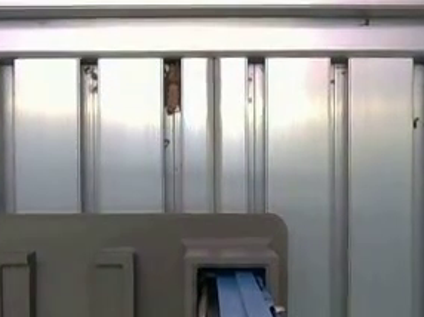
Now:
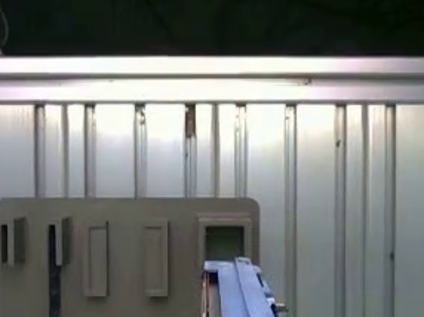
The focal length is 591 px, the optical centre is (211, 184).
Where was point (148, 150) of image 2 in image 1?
[104, 138]
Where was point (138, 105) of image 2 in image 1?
[87, 62]
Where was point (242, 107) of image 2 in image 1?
[258, 64]
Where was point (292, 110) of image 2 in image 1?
[341, 68]
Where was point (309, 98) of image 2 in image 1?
[368, 48]
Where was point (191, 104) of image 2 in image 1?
[175, 58]
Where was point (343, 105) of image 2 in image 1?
out of view
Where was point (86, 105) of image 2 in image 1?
[0, 61]
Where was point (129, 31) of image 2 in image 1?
hidden
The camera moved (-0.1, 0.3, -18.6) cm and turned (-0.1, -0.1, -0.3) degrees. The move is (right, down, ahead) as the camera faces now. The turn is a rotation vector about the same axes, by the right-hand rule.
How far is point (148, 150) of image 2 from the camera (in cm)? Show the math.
Same point in image 1: (104, 138)
Lens distortion: small
Corrected for the turn = (104, 138) rotated by (0.1, 0.1, 0.3) degrees = (105, 136)
Shift in x = 105 - 148 = -43 px
Pixels from centre = 105 - 211 = -106 px
Depth = (focal length · move right - pixels from centre · move ahead) / shift = (591 · (-0.1) - (-106) · (-18.6)) / (-43) = (-59.1 - 1971.6) / (-43) = -2030.7 / (-43) = 47.2 cm
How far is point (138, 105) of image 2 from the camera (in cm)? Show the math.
Same point in image 1: (87, 62)
Lens distortion: small
Corrected for the turn = (87, 62) rotated by (0.1, 0.1, 0.3) degrees = (89, 60)
Shift in x = 89 - 138 = -49 px
Pixels from centre = 89 - 211 = -122 px
Depth = (focal length · move right - pixels from centre · move ahead) / shift = (591 · (-0.1) - (-122) · (-18.6)) / (-49) = (-59.1 - 2269.2) / (-49) = -2328.3 / (-49) = 47.5 cm
